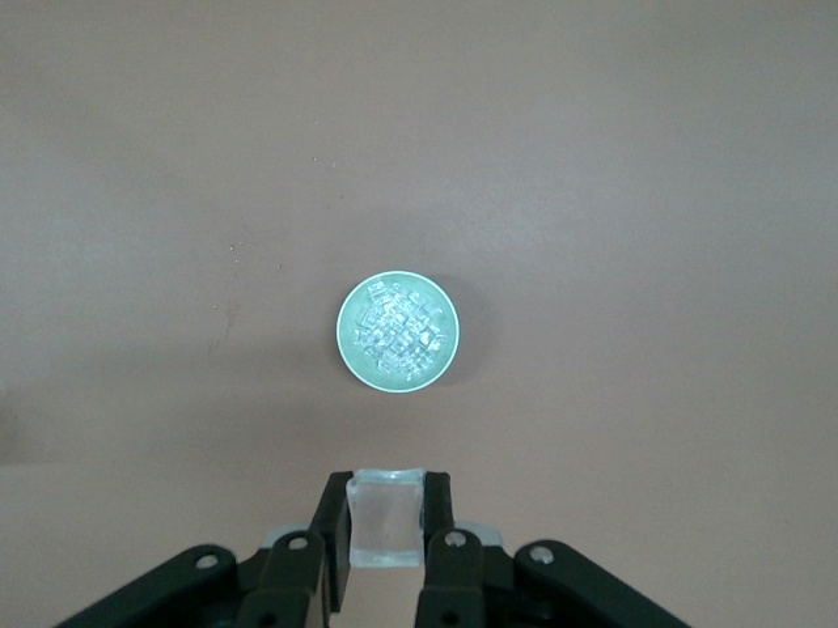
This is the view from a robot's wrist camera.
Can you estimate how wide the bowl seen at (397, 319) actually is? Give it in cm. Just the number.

13.6

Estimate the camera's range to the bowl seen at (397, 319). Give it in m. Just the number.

0.584

